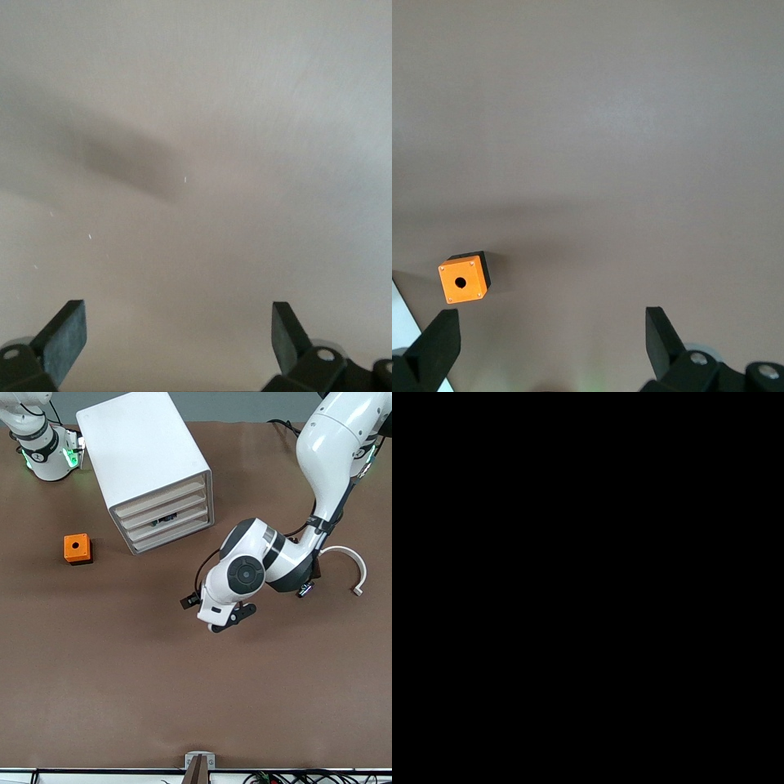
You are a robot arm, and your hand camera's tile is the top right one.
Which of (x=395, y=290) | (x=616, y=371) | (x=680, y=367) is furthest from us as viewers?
(x=616, y=371)

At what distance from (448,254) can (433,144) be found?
0.751 feet

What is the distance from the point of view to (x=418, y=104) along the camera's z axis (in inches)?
23.67

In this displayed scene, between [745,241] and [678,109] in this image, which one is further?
[745,241]

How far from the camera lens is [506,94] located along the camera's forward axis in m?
0.60

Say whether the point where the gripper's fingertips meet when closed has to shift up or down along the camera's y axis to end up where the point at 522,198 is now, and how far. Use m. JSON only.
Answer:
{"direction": "up", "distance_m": 0.056}

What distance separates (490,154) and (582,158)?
18.3 cm

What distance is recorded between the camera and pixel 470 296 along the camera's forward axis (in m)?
0.59

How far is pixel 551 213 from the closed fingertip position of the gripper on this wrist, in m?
0.48

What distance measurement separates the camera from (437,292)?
0.66m

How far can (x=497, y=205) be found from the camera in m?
0.64

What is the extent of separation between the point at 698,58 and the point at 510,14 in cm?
36.3

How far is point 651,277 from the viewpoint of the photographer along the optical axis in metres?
0.67

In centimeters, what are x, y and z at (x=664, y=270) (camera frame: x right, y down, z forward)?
(15.8, 15.6, 66.5)

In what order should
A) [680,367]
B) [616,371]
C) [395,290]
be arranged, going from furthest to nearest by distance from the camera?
[616,371], [395,290], [680,367]

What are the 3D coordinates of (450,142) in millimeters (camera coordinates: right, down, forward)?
(-273, -106, 614)

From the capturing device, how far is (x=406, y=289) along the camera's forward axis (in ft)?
2.15

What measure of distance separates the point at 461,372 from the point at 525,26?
2.425 feet

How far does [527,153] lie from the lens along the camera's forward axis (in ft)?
2.04

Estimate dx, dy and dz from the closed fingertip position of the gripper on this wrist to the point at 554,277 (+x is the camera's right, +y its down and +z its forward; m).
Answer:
(-0.053, 0.110, 0.498)

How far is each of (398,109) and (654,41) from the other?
1.682 feet

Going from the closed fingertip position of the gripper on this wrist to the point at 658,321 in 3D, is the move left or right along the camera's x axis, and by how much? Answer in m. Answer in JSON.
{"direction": "right", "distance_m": 0.047}

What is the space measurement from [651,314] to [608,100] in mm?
519

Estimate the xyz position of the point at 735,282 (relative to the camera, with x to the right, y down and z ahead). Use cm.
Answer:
(30.9, 18.3, 67.3)

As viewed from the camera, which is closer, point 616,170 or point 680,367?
point 680,367

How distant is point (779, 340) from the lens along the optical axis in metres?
0.69

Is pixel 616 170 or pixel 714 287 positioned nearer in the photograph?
pixel 616 170
